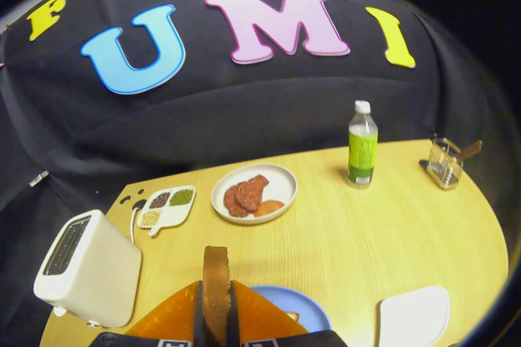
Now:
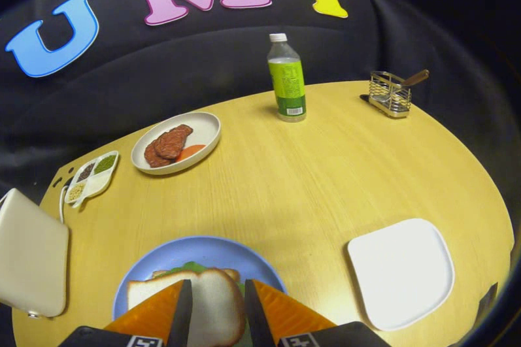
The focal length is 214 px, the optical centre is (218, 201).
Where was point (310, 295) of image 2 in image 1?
[345, 338]
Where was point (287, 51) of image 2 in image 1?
[369, 123]
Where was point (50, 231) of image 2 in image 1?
[126, 252]
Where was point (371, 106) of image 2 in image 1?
[427, 175]
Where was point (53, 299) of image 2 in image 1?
[120, 314]
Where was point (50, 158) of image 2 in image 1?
[118, 173]
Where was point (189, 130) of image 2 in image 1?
[266, 182]
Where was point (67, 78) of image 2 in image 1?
[148, 101]
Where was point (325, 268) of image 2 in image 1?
[360, 320]
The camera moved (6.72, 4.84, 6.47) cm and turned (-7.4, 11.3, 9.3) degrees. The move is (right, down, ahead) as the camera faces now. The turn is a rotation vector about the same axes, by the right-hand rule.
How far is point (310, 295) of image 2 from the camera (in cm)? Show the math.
Match in image 1: (345, 338)
Lens distortion: too large to triangulate
Estimated depth: about 19.9 cm
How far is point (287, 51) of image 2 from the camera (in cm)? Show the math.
Match in image 1: (369, 123)
Lens distortion: too large to triangulate
Estimated depth: about 26.9 cm
